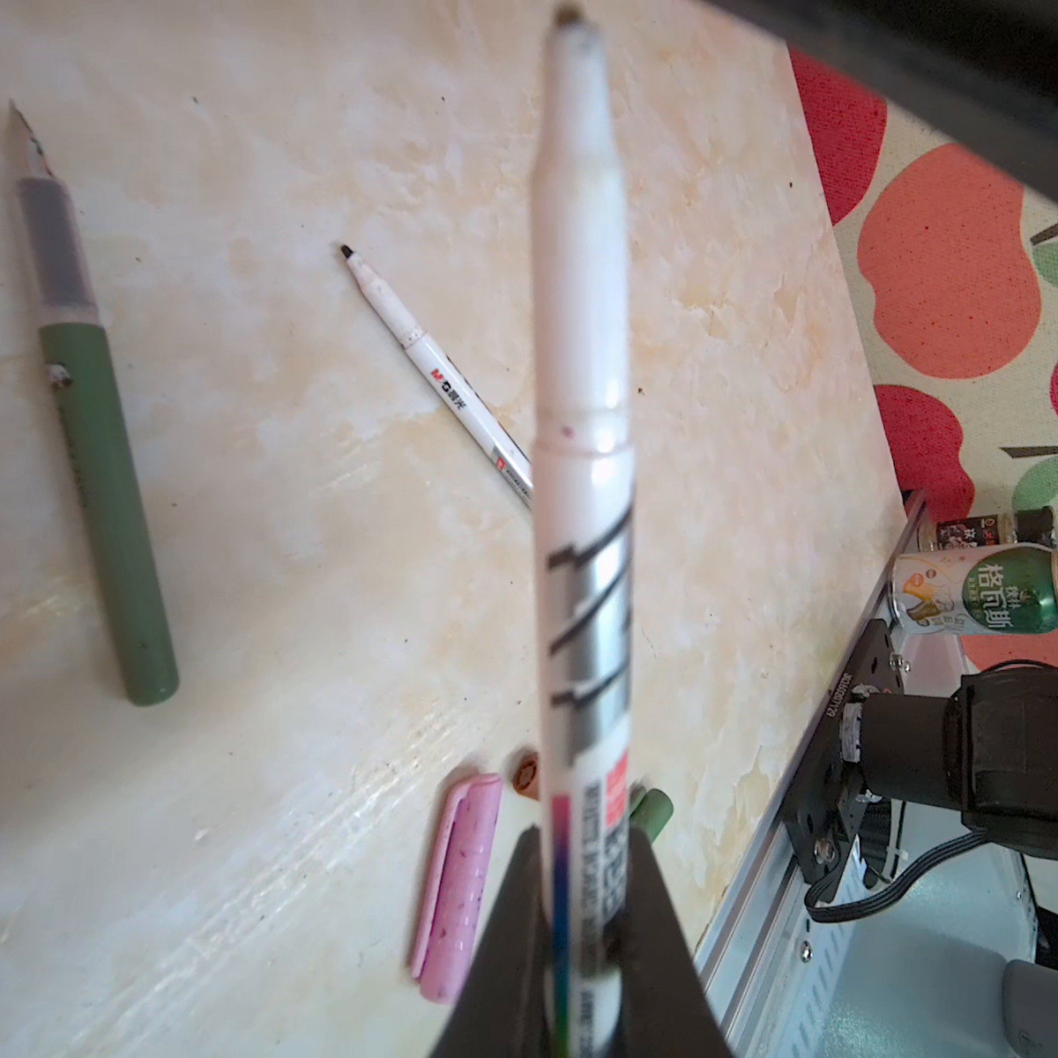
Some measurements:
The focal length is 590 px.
in terms of distance from the camera, is the held pen near [584, 459] farther or closer than the loose pen near [443, 376]? Answer: closer
What horizontal direction, left or right, takes the dark green pen near [99, 477] to the held pen near [584, 459] in this picture? Answer: right
In the camera's frame, what displacement brings the loose pen near [443, 376] to where the dark green pen near [99, 477] is? Give left/right, up/down and forward/back. Answer: left by 6.0 cm, down by 3.6 cm, back by 6.8 cm
